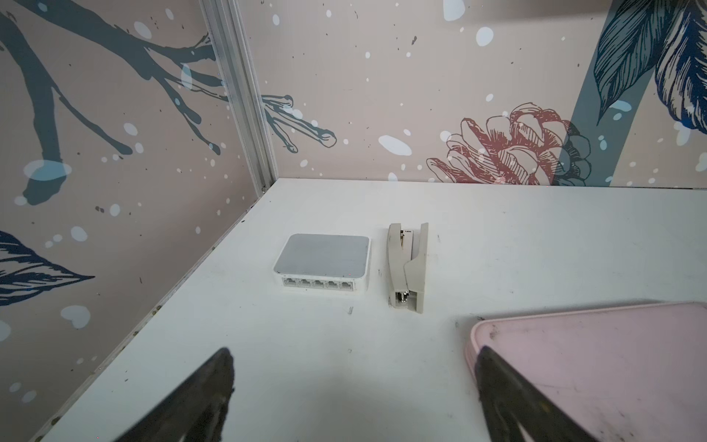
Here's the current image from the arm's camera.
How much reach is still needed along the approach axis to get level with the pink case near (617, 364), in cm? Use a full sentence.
Measured along the approach axis, the fingertips are short of the pink case near (617, 364) by 4.1 centimetres.
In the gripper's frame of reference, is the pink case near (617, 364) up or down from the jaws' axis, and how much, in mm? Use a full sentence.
The TCP, moving up or down in the gripper frame to center on the pink case near (617, 364), needs to go 66 millimetres down.
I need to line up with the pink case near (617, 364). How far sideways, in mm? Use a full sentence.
The left-right offset of the pink case near (617, 364) with respect to the end effector is 175 millimetres right.
